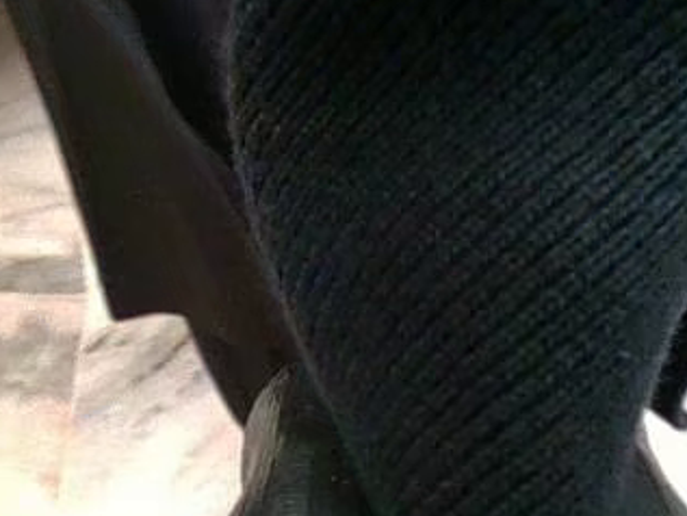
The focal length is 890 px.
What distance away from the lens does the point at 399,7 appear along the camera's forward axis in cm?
5.8

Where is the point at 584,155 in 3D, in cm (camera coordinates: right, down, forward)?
(1.6, -0.7, 5.7)

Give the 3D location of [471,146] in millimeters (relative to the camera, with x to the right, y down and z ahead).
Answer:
(8, -7, 58)

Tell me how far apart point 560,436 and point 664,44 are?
2.6cm

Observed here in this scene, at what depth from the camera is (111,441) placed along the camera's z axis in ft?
3.049

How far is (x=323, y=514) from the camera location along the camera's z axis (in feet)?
0.205

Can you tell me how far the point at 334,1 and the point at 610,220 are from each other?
0.023m

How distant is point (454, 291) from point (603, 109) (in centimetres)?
1.5

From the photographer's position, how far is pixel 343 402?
0.061m

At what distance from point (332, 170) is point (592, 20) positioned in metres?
0.019

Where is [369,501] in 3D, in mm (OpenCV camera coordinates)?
(2, 17, 61)

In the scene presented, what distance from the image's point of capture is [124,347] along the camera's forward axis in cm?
101.2

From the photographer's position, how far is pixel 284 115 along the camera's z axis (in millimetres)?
61

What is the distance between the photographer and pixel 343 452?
0.066m

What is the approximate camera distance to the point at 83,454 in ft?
3.033

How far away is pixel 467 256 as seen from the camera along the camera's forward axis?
0.057 m

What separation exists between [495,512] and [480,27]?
0.102 feet
